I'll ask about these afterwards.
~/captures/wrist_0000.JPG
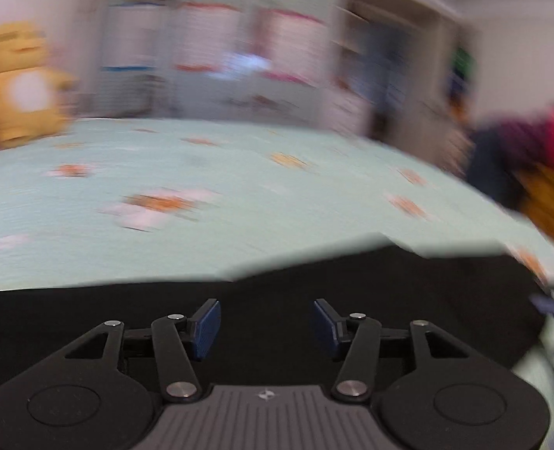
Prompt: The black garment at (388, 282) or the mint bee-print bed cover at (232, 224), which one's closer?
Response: the black garment

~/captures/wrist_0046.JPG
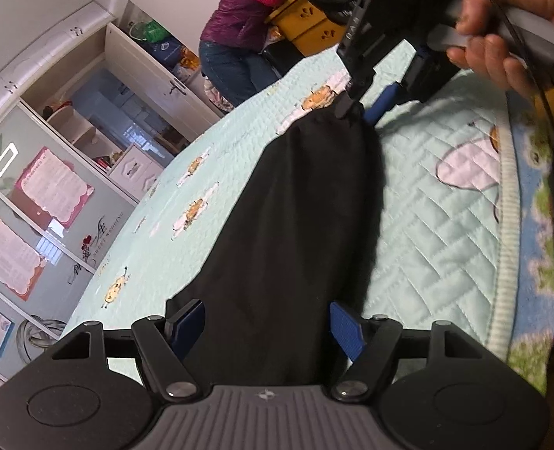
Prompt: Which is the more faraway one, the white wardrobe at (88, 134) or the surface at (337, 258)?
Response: the white wardrobe at (88, 134)

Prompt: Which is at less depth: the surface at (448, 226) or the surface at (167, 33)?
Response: the surface at (448, 226)

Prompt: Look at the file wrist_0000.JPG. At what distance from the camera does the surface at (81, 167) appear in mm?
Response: 568 mm

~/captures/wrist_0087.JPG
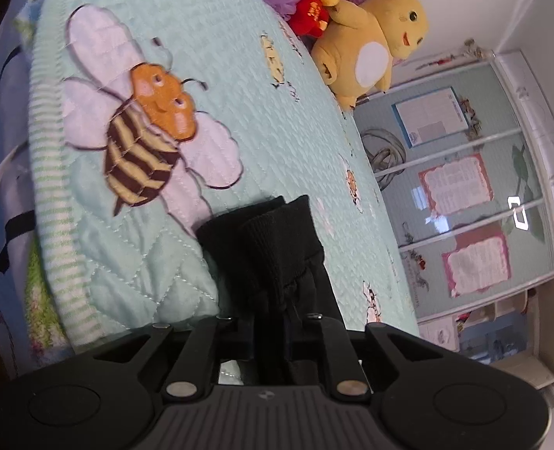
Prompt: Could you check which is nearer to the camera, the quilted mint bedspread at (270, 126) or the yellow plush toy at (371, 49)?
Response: the quilted mint bedspread

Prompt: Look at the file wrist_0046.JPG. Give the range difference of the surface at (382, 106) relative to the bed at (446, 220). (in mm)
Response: 91 mm

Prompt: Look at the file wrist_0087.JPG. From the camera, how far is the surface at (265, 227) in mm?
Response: 147 mm

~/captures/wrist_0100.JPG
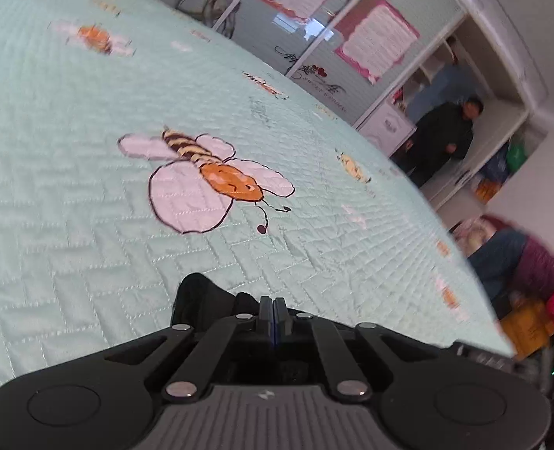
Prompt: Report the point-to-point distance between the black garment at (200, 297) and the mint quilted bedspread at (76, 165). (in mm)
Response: 115 mm

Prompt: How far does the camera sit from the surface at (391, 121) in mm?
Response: 2198 mm

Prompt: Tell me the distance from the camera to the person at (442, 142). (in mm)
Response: 2103 mm

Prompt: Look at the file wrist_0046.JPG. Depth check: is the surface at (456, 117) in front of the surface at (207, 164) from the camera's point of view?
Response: yes

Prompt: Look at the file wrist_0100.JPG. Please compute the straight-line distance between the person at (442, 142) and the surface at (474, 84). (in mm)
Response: 1350 mm

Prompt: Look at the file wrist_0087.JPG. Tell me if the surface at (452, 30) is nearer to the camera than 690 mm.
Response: no

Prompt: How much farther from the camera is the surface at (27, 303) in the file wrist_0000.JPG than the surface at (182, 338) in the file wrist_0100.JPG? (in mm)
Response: 94 mm

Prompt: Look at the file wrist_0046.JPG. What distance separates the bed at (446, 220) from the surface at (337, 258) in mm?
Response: 77 mm

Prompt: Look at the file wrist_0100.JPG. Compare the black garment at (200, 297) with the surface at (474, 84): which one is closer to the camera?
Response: the black garment at (200, 297)

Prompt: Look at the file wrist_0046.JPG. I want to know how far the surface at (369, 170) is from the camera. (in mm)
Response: 238 mm

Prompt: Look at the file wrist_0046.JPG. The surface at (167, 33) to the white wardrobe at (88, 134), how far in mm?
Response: 1271 mm

